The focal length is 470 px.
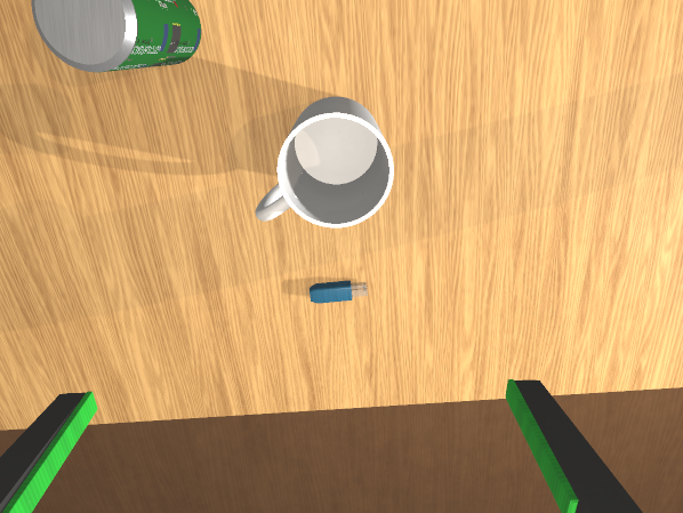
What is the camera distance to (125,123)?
0.387 meters

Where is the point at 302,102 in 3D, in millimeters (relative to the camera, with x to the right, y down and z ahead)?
(-32, -127, 382)

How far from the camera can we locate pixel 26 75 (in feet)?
1.219

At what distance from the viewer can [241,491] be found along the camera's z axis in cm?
189.7

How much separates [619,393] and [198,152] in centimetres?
182.9

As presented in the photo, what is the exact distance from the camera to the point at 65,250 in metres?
0.434

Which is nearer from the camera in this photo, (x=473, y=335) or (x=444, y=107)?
(x=444, y=107)

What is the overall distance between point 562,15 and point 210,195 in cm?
31.9

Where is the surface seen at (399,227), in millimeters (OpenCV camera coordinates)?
(53, -26, 427)

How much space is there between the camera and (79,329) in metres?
0.469

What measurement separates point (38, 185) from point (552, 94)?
0.445 metres

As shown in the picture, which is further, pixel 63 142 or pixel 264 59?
pixel 63 142

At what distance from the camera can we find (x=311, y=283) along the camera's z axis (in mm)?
450

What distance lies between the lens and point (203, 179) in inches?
16.04

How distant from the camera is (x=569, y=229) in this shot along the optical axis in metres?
0.429

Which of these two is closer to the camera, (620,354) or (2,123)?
(2,123)

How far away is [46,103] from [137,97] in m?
0.076
